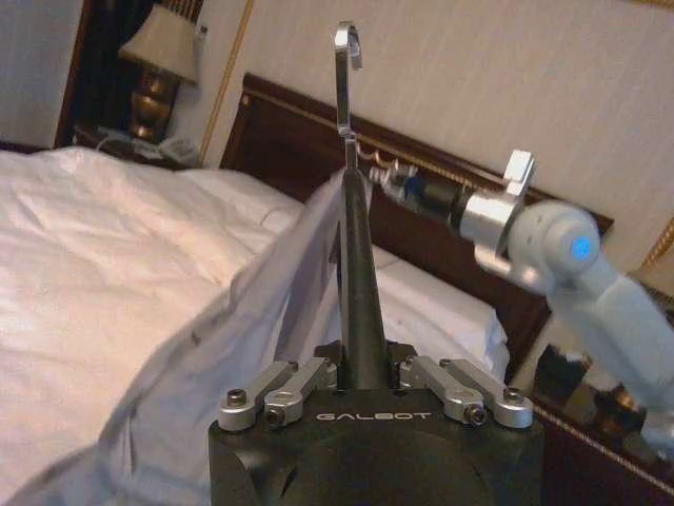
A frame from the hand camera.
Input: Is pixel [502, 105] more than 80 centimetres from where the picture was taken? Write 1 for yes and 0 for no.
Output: 1
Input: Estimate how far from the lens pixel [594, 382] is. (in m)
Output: 1.621 metres
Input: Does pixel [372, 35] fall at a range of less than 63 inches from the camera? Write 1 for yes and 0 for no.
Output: 0
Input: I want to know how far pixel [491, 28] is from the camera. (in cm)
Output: 178.7 centimetres
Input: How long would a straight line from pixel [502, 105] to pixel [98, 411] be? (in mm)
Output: 1821 millimetres
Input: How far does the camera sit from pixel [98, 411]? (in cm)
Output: 58.9 centimetres
